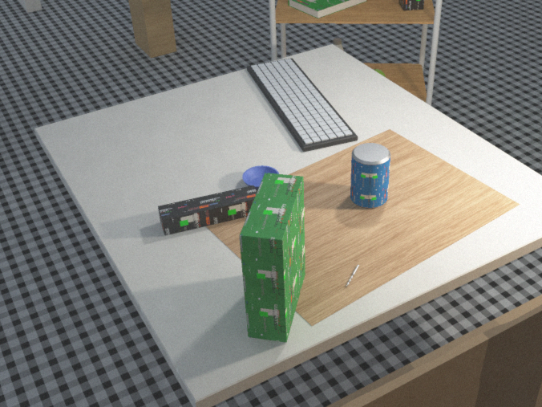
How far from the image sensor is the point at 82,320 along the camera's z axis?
2.02m

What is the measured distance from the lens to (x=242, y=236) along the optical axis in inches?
39.42

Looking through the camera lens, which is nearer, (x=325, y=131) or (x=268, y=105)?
(x=325, y=131)

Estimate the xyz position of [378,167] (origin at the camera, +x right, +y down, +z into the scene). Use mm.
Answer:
(200, -68, 1319)

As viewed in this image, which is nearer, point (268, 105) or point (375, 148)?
point (375, 148)

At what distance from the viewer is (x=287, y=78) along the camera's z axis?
5.919 feet

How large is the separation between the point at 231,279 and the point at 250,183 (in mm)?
282

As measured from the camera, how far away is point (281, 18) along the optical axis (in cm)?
221.2

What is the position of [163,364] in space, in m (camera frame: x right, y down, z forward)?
(-0.283, 0.424, 1.884)

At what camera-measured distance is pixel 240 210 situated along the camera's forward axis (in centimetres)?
136.2

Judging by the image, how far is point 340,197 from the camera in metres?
1.42

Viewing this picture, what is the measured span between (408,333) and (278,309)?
951mm

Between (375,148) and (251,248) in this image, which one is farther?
(375,148)

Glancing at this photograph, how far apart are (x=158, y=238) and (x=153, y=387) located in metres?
0.64

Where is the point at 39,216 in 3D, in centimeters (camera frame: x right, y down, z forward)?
(-78.8, 4.4, 242.5)

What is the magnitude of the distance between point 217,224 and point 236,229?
41 millimetres

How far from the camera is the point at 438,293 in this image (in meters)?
1.21

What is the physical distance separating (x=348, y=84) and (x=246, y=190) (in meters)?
0.56

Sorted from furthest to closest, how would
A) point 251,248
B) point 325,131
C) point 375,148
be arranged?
point 325,131, point 375,148, point 251,248

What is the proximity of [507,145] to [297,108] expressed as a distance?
4.207ft

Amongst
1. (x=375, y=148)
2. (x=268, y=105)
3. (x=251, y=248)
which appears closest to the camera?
(x=251, y=248)

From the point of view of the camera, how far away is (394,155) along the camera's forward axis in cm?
152.8

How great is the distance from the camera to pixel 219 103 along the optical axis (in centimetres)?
174.8
